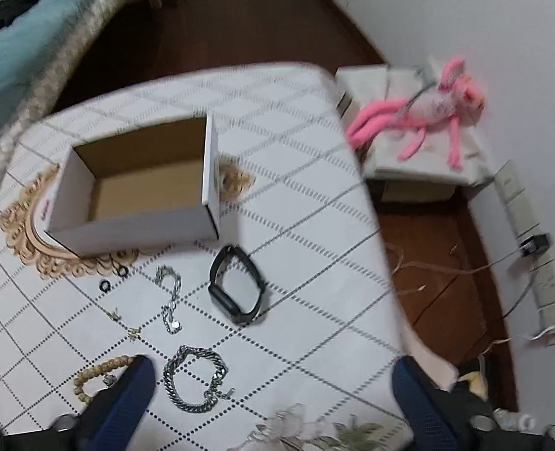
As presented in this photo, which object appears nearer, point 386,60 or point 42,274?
point 42,274

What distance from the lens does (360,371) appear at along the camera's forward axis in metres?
0.256

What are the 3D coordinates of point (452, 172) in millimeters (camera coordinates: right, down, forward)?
(445, -152, 684)

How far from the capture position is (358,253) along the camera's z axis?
12.25 inches

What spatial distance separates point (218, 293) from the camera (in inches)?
10.24

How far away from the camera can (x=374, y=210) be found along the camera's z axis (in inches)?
33.41

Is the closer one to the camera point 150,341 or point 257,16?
point 150,341

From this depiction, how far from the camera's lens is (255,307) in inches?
10.45

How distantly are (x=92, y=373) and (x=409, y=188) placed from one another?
771mm

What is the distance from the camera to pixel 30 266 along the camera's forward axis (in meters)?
0.303

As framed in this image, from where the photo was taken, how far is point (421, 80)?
811 millimetres

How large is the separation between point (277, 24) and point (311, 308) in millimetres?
1653

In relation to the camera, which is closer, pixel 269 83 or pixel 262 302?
pixel 262 302

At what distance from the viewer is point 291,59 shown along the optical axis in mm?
1235

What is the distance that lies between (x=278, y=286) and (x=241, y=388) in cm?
10.6

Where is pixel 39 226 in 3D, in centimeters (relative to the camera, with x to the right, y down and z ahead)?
(-33.1, -1.4, 33.1)

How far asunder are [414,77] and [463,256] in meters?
0.577
